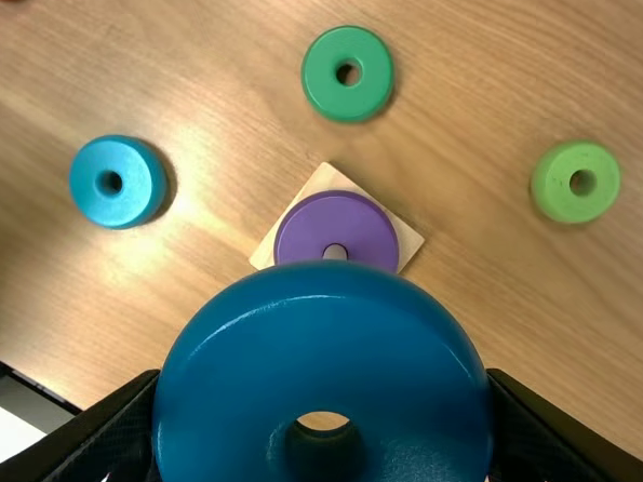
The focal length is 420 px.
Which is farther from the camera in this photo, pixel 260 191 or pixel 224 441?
pixel 260 191

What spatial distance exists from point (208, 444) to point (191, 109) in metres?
0.249

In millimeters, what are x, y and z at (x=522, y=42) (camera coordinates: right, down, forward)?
(130, -129, 269)

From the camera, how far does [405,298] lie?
7.7cm

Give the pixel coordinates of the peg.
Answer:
(336, 252)

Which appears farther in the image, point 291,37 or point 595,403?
point 595,403

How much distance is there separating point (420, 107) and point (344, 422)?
0.231 meters

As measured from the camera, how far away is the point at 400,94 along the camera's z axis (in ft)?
0.907

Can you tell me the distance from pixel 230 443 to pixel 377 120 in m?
0.239

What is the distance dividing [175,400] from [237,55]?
0.251 metres

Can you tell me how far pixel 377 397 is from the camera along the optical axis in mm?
78

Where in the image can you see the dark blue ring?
[322,358]

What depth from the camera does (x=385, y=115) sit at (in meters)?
0.279

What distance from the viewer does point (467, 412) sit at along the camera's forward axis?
78 mm

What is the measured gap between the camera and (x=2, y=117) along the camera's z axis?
0.941ft

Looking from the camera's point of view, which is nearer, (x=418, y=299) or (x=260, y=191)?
(x=418, y=299)

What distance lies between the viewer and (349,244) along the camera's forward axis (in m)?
0.254

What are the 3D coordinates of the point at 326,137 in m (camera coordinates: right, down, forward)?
(0.004, -0.070, 0.283)

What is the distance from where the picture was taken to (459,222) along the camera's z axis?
0.950ft
